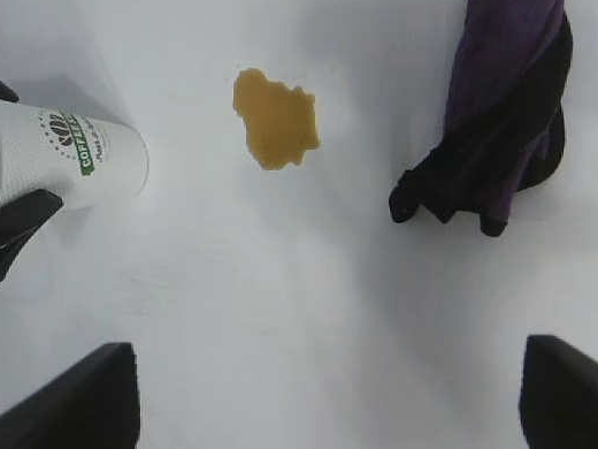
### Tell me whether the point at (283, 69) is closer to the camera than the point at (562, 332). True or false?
False

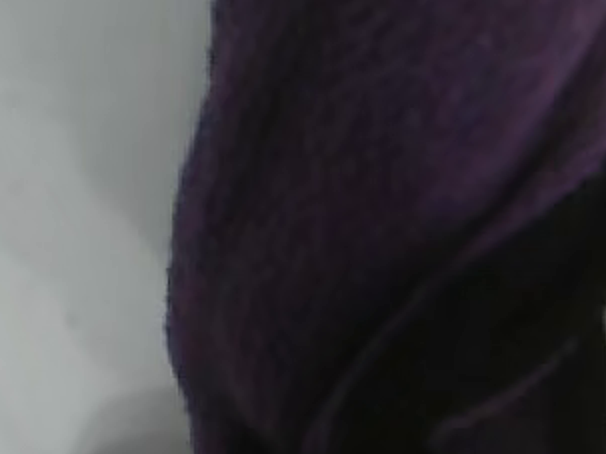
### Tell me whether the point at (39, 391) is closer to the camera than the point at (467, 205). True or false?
False

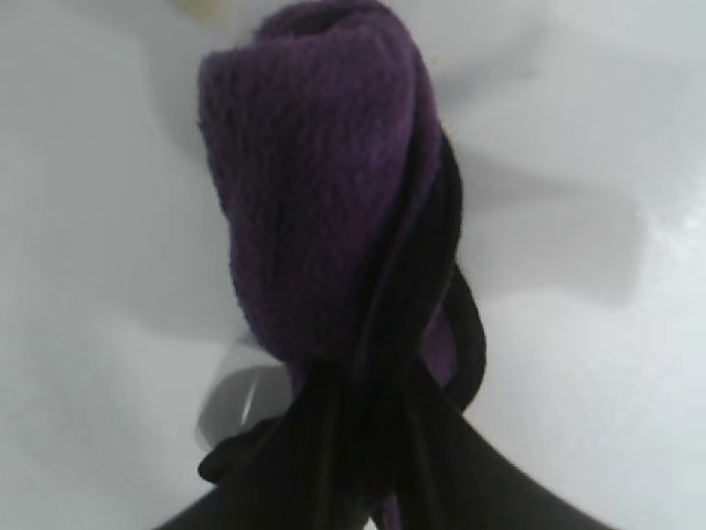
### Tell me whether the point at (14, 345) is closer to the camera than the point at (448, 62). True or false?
False

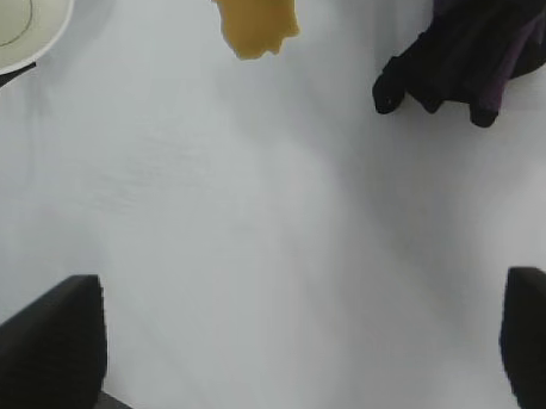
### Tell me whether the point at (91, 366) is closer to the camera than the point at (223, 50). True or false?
True

